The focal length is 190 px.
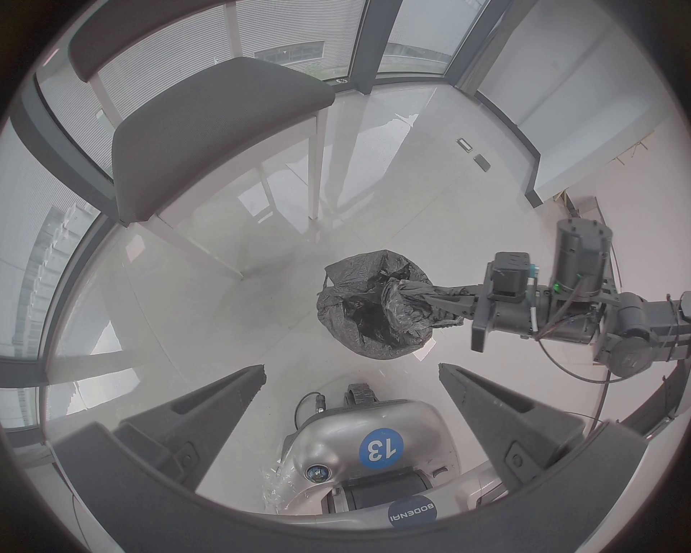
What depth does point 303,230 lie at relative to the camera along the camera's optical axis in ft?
2.065

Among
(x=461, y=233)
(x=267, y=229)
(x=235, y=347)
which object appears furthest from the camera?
(x=461, y=233)

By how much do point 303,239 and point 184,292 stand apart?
0.454 meters

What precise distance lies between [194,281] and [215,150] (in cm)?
52.0

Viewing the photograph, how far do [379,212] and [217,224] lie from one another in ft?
1.986

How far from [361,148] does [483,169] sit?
0.850m

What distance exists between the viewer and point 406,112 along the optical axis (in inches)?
36.14

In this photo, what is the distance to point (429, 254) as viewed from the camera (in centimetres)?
70.3

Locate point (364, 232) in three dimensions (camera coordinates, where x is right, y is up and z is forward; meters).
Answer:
(0.069, 0.164, 0.670)

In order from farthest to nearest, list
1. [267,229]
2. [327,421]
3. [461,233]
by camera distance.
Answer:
[461,233] > [267,229] > [327,421]

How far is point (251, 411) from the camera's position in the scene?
18.77 inches

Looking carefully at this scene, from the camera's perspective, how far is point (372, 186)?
72.3cm

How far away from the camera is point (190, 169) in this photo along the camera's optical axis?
0.166m

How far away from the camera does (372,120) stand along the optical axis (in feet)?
2.732

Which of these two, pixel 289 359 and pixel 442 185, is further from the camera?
pixel 442 185

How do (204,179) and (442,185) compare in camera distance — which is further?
(442,185)

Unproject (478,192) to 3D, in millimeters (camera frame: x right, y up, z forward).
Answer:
(754, 479, 861)

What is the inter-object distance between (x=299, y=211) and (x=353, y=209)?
200 millimetres

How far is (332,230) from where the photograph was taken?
2.128 feet

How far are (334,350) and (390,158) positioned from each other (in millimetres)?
859

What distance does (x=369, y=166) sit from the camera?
29.32 inches

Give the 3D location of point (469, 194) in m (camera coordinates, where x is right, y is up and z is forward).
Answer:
(0.671, 0.446, 0.839)

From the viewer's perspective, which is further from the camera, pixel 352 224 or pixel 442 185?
pixel 442 185
